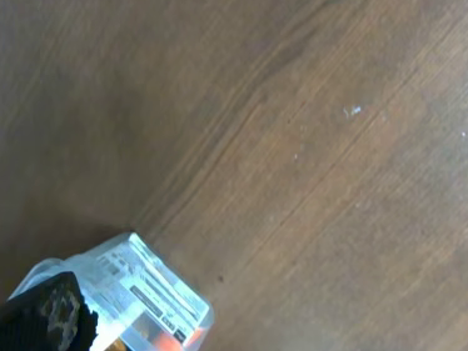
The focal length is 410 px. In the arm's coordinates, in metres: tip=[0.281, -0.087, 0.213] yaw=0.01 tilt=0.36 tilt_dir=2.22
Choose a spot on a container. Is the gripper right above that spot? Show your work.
Container: at (157, 315)
Going straight down, the gripper lands at: (341, 152)
Offset right in the picture ≈ -0.127 m
Offset up in the picture ≈ -0.119 m
Picture right, in the arm's axes = (cos(yaw), sin(yaw)) = (cos(0.01), sin(0.01)) = (1.000, 0.010)
Picture up, in the arm's axes = (-sin(yaw), cos(yaw)) = (-0.010, 1.000)
Move = offset right × picture right + offset up × picture up = -0.127 × (1.000, 0.010) + (-0.119) × (-0.010, 1.000) = (-0.126, -0.120) m
Goal = tip + move = (0.281, -0.087) + (-0.126, -0.120) = (0.155, -0.207) m
Distance to move = √((-0.126)² + (-0.120)²) = 0.174 m
Lined up (within 0.02 m)? 0.174 ≥ 0.02, so no
